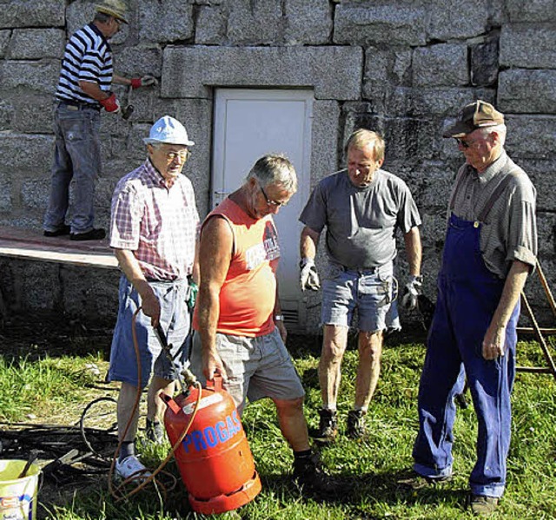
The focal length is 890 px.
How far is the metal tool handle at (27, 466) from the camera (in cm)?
378.7
